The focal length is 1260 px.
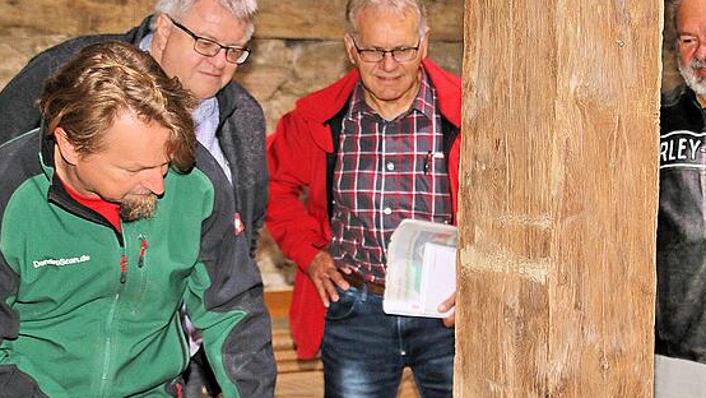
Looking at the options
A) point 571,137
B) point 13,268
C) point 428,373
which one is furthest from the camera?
point 428,373

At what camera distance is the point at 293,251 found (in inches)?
148

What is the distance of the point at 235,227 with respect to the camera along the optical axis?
261 centimetres

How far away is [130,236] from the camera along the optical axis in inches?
94.2

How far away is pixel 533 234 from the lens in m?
1.80

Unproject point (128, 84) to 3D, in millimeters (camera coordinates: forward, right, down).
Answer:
(2296, -405, -205)

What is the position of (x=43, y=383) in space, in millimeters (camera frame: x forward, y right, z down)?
(2393, -578, 345)

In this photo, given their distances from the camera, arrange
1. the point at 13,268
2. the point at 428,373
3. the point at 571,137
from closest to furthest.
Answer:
1. the point at 571,137
2. the point at 13,268
3. the point at 428,373

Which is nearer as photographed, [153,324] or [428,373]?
[153,324]

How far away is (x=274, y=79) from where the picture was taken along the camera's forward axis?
18.4ft

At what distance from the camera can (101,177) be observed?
7.53 ft

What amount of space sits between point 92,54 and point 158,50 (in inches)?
29.6

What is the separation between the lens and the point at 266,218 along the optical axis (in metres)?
3.85

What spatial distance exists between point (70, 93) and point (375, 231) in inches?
54.1

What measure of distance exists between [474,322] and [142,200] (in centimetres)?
71

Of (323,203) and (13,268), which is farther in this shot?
(323,203)

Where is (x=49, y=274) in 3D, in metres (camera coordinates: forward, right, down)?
(2.34, -0.56, 0.14)

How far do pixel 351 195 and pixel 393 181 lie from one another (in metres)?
0.13

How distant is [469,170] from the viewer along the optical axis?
1.98m

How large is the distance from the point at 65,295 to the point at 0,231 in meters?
0.17

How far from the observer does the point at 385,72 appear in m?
3.39

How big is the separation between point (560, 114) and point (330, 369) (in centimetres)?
197
